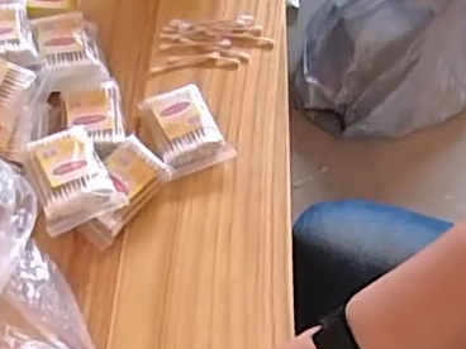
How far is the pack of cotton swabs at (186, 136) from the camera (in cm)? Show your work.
Opposite edges: (160, 93), (203, 169)
Actual size ≈ 8.0 cm
Apparent size = √((203 - 160)² + (169 - 93)²) = 87 px
Focal length ≈ 720 px
Depth = focal length · actual size / apparent size = 720 · 8.0 / 87 = 66.2 cm
